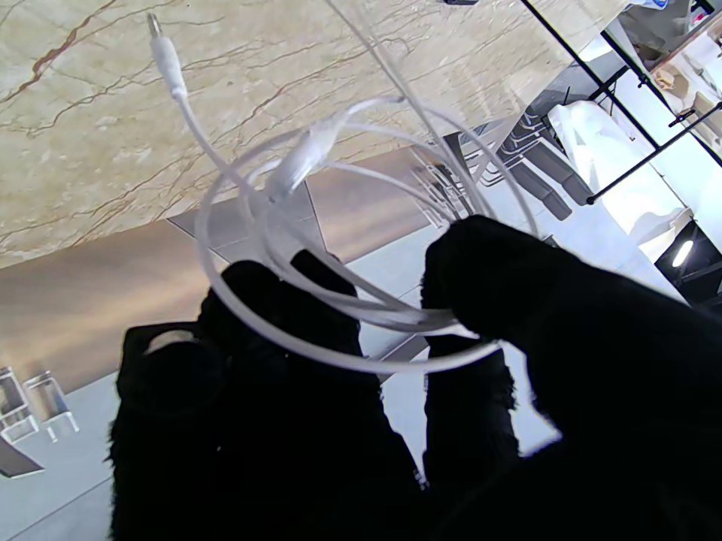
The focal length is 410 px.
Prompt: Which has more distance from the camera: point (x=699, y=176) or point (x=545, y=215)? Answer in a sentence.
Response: Comparing point (x=545, y=215) with point (x=699, y=176), the object at greater depth is point (x=699, y=176).

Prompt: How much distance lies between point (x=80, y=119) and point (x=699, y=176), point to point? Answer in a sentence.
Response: Point (x=699, y=176) lies at a distance from point (x=80, y=119) of about 456 cm.

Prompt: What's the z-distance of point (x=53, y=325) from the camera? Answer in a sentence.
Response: Point (x=53, y=325) has a depth from the camera of 40 cm.

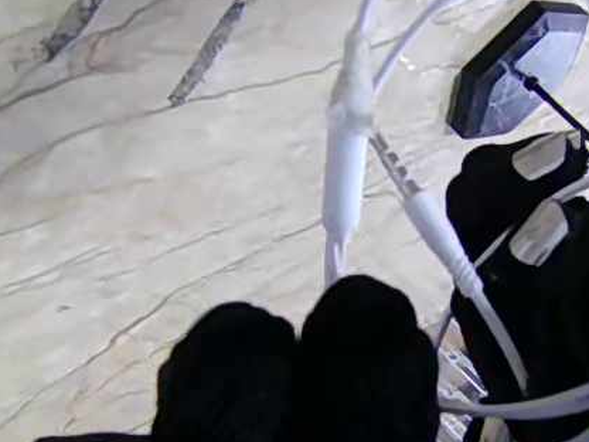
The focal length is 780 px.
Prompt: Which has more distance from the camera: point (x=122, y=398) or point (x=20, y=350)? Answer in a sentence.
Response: Comparing point (x=20, y=350) with point (x=122, y=398), the object at greater depth is point (x=122, y=398).

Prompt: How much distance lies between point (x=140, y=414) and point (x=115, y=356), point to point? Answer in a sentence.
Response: Point (x=115, y=356) lies at a distance from point (x=140, y=414) of about 9 cm.

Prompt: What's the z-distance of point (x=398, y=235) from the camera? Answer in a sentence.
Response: Point (x=398, y=235) has a depth from the camera of 52 cm.

